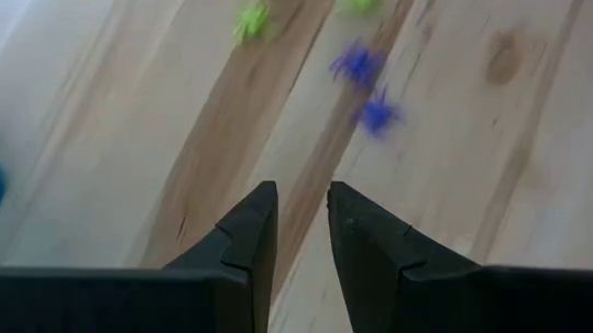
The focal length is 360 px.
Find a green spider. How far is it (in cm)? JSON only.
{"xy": [253, 18], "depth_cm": 22.3}
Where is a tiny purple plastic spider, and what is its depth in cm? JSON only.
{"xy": [380, 114], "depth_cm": 21.4}
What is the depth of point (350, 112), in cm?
21.5
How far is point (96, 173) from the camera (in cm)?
21.4
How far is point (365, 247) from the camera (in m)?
0.074
